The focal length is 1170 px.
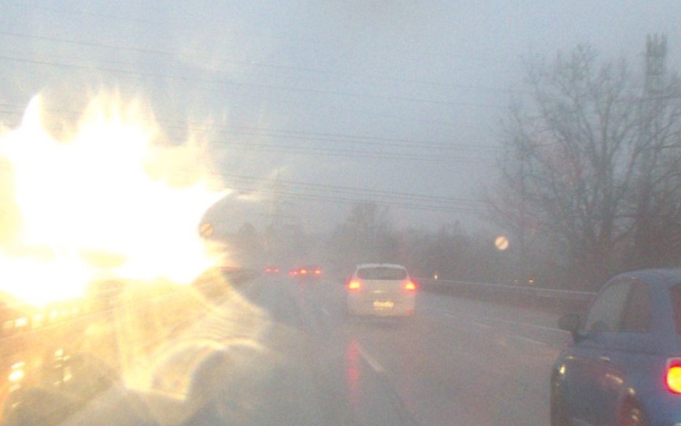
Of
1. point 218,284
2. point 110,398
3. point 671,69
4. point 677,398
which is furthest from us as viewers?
point 218,284

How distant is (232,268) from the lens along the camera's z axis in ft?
175

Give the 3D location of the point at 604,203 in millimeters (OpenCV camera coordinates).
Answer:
(6092, -200, 27203)

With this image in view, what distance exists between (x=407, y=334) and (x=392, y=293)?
38.9 inches

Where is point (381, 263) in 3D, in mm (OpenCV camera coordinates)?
(966, 1127, 27292)

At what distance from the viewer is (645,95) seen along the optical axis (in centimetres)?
2701

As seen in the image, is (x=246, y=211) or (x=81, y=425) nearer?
(x=81, y=425)

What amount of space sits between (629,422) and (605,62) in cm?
2111

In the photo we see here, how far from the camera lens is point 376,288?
27.2 metres

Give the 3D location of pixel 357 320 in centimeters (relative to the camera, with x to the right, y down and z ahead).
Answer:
(39, 239, 2735)

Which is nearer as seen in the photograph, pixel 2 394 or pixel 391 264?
pixel 2 394

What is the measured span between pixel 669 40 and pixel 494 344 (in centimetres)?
2895

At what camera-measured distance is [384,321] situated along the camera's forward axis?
27.1 m

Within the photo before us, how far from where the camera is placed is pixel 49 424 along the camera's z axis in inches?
422

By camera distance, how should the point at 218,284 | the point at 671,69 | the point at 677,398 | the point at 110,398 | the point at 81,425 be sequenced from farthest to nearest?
the point at 218,284 → the point at 671,69 → the point at 110,398 → the point at 81,425 → the point at 677,398

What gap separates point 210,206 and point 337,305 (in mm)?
26892

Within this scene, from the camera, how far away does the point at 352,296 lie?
89.6 feet

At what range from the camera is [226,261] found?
5330 centimetres

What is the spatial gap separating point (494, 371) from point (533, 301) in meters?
3.59

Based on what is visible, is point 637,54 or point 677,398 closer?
point 677,398

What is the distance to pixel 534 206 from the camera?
54247 millimetres

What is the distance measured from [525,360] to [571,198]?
741 cm

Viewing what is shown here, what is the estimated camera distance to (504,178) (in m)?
54.4
